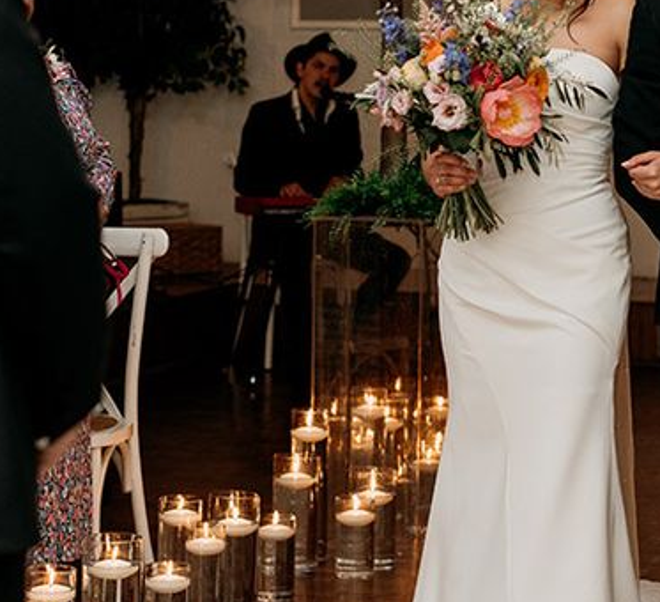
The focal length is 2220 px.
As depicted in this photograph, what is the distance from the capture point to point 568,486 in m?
5.08

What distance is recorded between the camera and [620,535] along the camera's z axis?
520cm

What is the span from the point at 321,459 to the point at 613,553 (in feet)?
7.34

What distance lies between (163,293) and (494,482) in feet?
25.0

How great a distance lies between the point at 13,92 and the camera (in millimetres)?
2283

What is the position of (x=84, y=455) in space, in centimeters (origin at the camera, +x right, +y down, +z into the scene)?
(-68, 43, 621)

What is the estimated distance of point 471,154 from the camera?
5123mm

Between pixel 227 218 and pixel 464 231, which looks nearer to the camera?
pixel 464 231

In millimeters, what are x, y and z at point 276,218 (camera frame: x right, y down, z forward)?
(-269, -417, 11261)

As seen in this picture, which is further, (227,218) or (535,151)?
(227,218)

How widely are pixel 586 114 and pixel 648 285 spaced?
846cm

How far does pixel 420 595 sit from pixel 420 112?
1157mm

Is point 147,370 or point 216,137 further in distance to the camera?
point 216,137

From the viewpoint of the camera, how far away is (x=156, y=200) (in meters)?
14.7

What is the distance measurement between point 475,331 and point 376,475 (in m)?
2.01

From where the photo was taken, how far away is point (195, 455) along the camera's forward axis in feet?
30.5

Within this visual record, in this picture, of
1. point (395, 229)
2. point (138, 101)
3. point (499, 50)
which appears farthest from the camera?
point (138, 101)

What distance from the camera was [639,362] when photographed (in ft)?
41.1

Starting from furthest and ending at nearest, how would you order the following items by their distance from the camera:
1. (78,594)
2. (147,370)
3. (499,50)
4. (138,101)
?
1. (138,101)
2. (147,370)
3. (78,594)
4. (499,50)

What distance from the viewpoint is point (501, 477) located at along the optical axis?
17.1 feet

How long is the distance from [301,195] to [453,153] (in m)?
5.87

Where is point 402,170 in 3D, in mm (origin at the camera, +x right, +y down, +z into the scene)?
(236, -423, 7224)

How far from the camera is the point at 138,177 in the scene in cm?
1449
